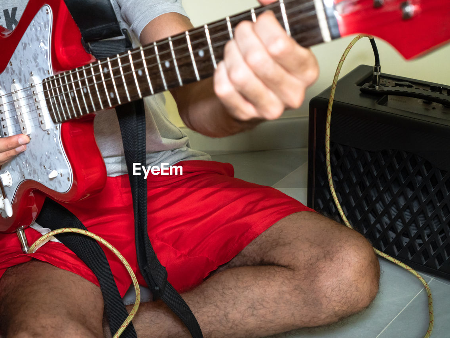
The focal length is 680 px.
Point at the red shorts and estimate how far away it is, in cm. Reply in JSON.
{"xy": [173, 222], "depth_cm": 114.8}
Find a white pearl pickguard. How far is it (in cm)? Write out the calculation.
Position in the image: (31, 111)
Edge pixels: (36, 180), (42, 6)
Size in the image = √((42 - 36)² + (180 - 6)²) = 174 px
Actual size ≈ 25.5 cm
Distance from the camera = focal length × actual size / size in the image = 680 × 25.5 / 174 = 99.7 cm
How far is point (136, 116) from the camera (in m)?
0.99
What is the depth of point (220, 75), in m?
0.78
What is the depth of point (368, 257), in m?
1.08
